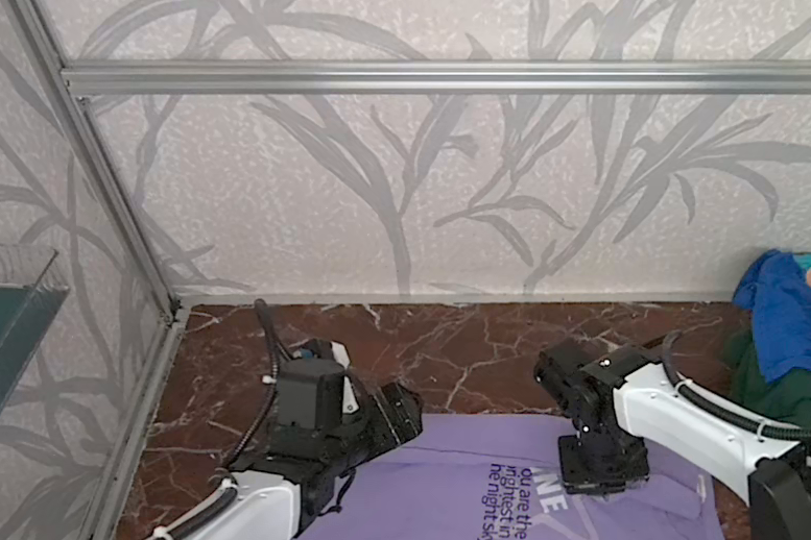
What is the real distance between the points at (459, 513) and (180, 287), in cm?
62.7
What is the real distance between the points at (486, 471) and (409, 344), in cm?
26.6
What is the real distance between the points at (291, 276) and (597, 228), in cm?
49.9
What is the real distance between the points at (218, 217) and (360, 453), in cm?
54.9
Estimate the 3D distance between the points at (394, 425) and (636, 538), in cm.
35.0
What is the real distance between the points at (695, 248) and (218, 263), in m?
0.76
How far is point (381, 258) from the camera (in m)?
1.23
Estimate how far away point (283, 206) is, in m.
1.15
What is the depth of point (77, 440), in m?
1.04
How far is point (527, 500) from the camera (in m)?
1.00
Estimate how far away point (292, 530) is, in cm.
65.6
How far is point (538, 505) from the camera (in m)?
1.00
